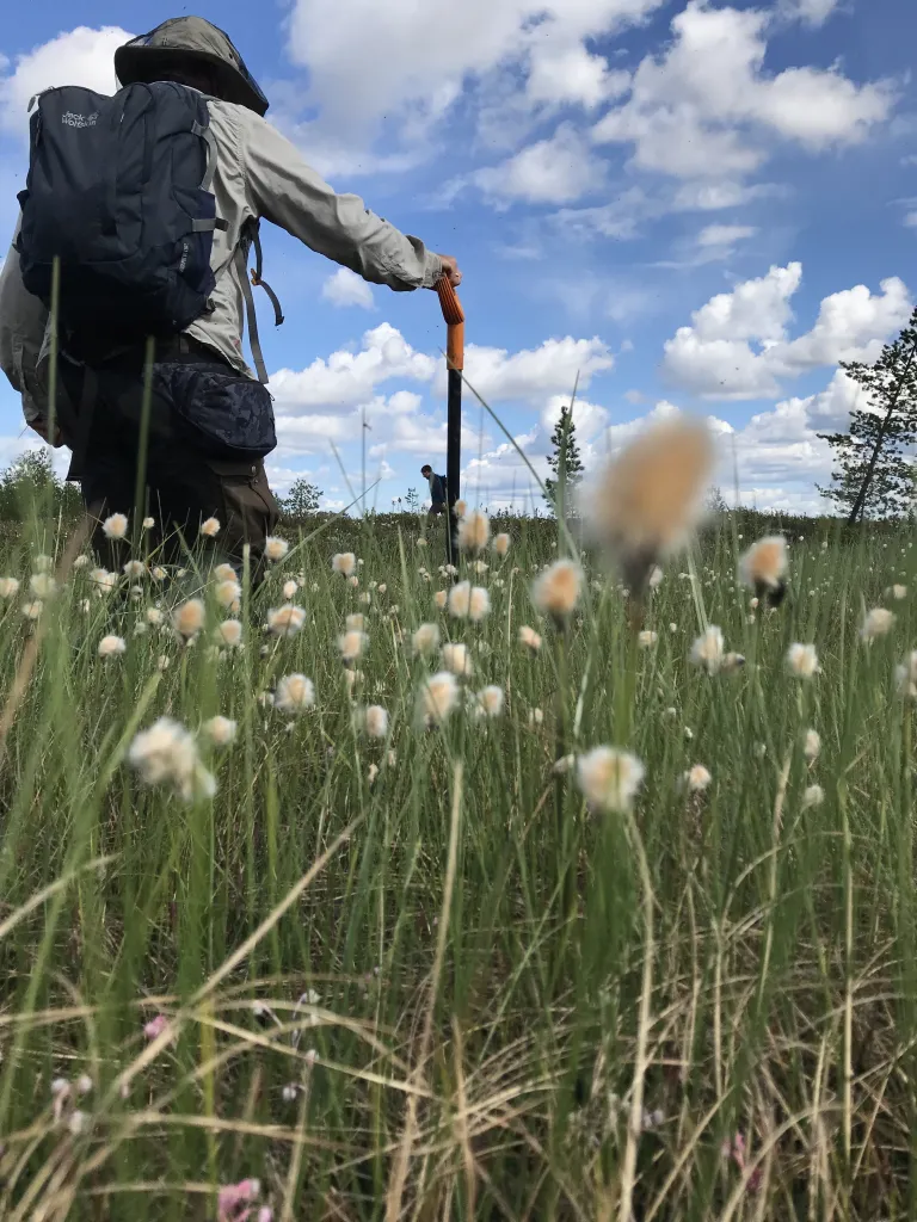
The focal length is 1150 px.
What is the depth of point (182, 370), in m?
2.150
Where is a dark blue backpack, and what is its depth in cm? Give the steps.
Position in the image: (119, 210)
Edges: (117, 345), (128, 86)
Size in the image = sqrt((128 - 117)^2 + (345 - 86)^2) = 259 px
True size ≈ 46.5 cm
Depth = focal length * true size / size in the image = 1150 * 46.5 / 259 = 206.5 cm
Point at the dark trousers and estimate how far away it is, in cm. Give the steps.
Position in the image: (165, 468)
Edges: (60, 368), (260, 566)
Size in the image = sqrt((260 - 60)^2 + (566 - 368)^2) = 281 px
True size ≈ 56.9 cm
Depth = focal length * true size / size in the image = 1150 * 56.9 / 281 = 232.9 cm
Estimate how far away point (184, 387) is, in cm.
214.9
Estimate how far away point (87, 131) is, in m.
2.048
